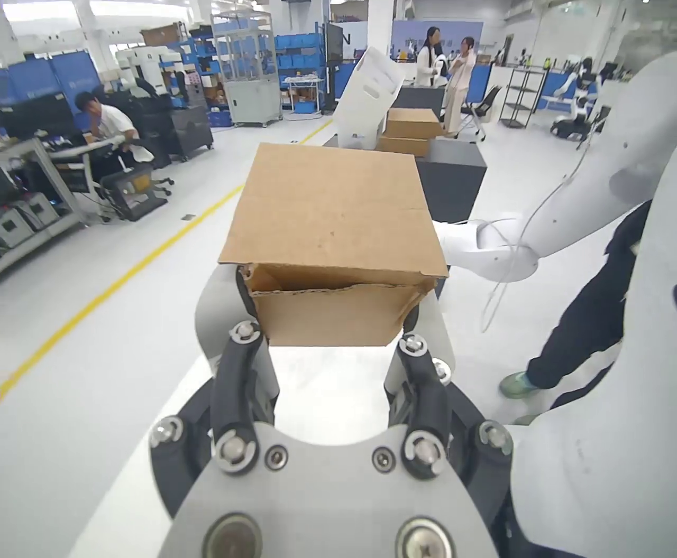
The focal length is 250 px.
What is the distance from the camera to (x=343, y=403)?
55.8cm

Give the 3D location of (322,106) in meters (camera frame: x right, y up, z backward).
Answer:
(-0.194, 4.466, -6.273)

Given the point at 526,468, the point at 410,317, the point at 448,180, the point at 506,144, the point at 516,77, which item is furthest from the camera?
the point at 516,77

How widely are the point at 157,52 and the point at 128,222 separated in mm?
2942

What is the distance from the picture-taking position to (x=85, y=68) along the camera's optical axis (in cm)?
397.2

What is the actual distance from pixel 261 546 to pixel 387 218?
3.93 inches

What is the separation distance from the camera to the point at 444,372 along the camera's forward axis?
0.086 m

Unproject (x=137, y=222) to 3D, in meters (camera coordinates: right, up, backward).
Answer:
(-2.014, 0.623, -2.555)

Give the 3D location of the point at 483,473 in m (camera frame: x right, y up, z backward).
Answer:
(0.042, -0.053, -0.066)

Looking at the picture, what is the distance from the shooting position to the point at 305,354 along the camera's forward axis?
0.655 m

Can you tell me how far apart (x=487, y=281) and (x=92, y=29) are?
8386 millimetres

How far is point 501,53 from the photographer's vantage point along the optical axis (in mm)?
5265

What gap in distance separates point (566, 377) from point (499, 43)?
7733mm

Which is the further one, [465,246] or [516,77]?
[516,77]

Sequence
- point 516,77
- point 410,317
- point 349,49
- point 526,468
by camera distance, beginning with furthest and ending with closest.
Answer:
point 349,49 > point 516,77 > point 526,468 > point 410,317

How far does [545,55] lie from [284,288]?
8.366 metres

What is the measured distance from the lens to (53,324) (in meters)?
1.577

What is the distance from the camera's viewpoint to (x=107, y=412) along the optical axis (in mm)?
1182

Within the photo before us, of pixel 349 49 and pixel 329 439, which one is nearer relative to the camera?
pixel 329 439

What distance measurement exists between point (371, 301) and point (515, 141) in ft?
19.810

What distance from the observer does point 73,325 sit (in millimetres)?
1577

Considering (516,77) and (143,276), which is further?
(516,77)

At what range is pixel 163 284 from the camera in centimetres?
184.7
